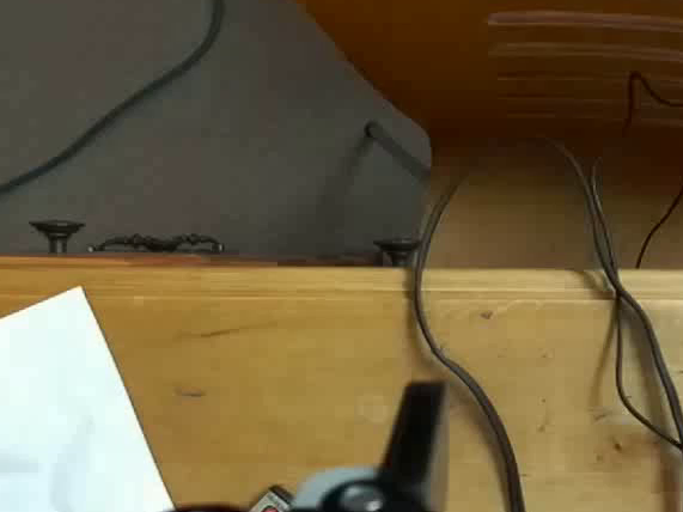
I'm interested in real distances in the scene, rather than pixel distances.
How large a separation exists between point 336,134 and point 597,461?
967 millimetres

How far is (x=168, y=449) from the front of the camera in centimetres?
47.3

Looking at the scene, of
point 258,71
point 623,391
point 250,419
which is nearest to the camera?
point 623,391

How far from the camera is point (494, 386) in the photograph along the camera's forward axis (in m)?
0.44

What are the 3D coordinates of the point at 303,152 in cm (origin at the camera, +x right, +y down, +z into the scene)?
(-5.2, -15.2, 135.3)

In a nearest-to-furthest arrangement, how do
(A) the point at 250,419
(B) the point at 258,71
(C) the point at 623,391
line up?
1. (C) the point at 623,391
2. (A) the point at 250,419
3. (B) the point at 258,71

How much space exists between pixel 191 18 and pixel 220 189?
25.3 cm

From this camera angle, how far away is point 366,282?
1.481 feet

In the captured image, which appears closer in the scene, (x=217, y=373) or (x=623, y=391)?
(x=623, y=391)

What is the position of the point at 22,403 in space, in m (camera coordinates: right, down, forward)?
(-0.161, 0.077, 0.488)

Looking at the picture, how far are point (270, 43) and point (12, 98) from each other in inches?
15.73

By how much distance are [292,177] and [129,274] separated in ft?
2.91

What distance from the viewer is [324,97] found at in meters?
1.34

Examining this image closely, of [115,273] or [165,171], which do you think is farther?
[165,171]

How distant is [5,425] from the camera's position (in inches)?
19.29

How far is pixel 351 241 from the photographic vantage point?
1.34m

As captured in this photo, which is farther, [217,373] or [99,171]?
[99,171]

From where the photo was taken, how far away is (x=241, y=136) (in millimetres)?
1374

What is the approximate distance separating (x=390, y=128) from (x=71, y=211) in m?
0.50

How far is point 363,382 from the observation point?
451 millimetres

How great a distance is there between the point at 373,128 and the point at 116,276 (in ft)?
2.92

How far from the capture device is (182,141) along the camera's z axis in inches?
54.90

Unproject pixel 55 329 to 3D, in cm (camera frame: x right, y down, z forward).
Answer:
(-14.3, 3.9, 48.5)
